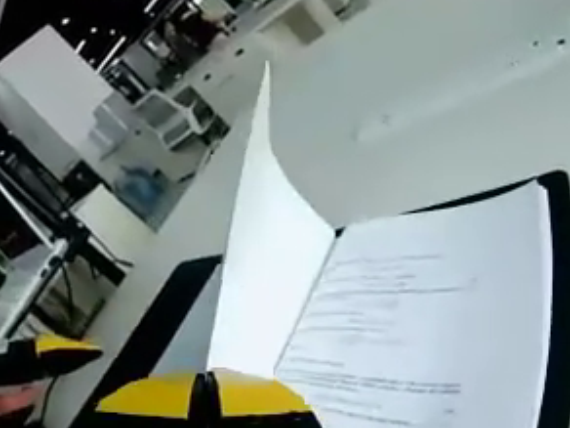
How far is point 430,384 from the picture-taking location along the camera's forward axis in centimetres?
19.7

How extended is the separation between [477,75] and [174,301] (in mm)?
433

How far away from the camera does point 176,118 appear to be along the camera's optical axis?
3.244m

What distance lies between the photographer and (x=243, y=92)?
2818 millimetres

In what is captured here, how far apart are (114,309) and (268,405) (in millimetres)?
590

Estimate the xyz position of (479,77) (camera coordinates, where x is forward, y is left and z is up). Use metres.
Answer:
(0.381, -0.209, 0.136)

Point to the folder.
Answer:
[561, 342]

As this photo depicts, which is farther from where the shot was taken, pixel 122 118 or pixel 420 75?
pixel 122 118

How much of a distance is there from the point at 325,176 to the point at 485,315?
0.287 m

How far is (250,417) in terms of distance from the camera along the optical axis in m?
0.085

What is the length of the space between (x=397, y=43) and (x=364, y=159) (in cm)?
28.8

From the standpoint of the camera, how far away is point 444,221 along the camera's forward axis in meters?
0.277

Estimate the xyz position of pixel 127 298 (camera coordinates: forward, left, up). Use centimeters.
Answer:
(59.9, 24.0, -13.4)

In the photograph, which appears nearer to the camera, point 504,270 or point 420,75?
point 504,270

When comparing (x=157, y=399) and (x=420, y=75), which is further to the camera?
(x=420, y=75)

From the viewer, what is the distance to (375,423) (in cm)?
19.8

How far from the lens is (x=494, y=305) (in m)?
0.205

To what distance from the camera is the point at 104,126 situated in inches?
147.98
